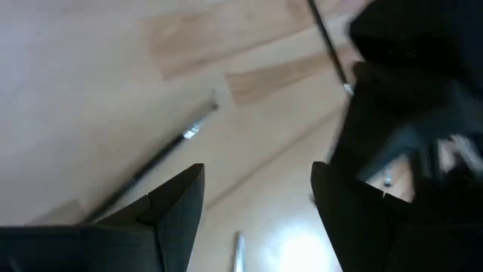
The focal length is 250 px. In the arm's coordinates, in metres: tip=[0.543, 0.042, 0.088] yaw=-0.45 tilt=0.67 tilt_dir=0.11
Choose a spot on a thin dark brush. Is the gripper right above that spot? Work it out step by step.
Thin dark brush: at (147, 169)
Spot straight below the gripper: (187, 157)
Error right in the picture: about -0.030 m
Error up in the picture: about -0.008 m
Picture right, in the arm's axes = (cos(yaw), sin(yaw)) = (cos(-0.45), sin(-0.45)) = (0.900, -0.435)
Picture up, in the arm's axes = (-sin(yaw), cos(yaw)) = (0.435, 0.900)
Move = error right * picture right + error up * picture up = -0.030 * (0.900, -0.435) + (-0.008) * (0.435, 0.900) = (-0.030, 0.006) m
Goal = tip + move = (0.543, 0.042) + (-0.030, 0.006) = (0.513, 0.048) m
Length of the move = sqrt((-0.030)^2 + 0.006^2) = 0.031 m
Lined up (within 0.02 m)? 0.031 >= 0.02, so no
